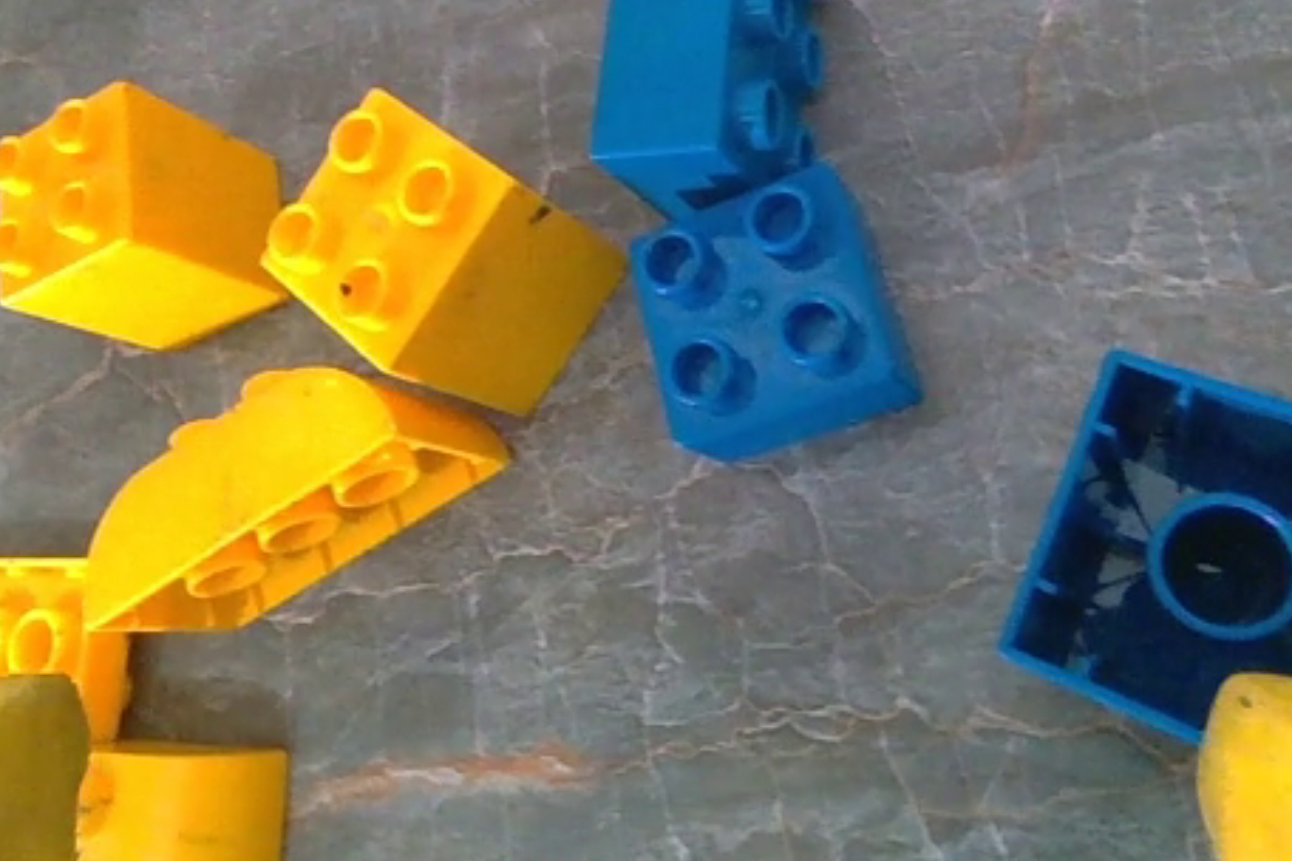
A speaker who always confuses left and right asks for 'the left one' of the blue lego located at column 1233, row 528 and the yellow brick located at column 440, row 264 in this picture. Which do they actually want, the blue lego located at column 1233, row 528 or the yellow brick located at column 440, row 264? the blue lego
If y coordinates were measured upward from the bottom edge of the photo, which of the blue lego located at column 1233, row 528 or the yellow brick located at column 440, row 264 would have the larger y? the yellow brick
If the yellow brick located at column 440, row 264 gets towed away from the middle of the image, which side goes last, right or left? right
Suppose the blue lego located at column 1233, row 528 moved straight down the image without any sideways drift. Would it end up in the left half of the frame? no
